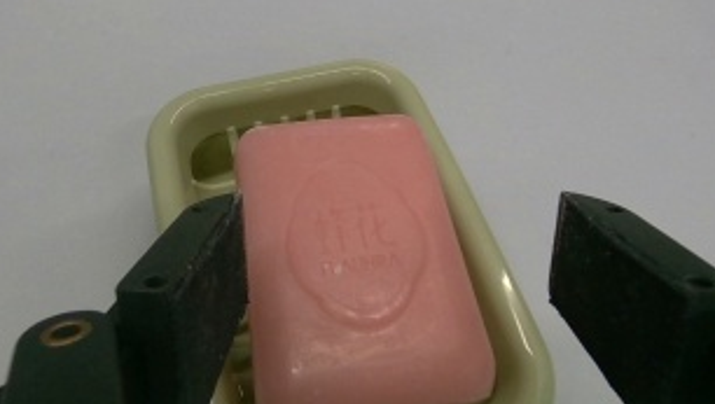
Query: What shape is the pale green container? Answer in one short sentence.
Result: It is a rectangle with rounded corners.
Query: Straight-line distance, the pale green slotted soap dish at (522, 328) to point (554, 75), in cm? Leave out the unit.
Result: 12.8
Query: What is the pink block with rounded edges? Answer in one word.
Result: Soap
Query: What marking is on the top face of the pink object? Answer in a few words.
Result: An oval outline with embossed lettering
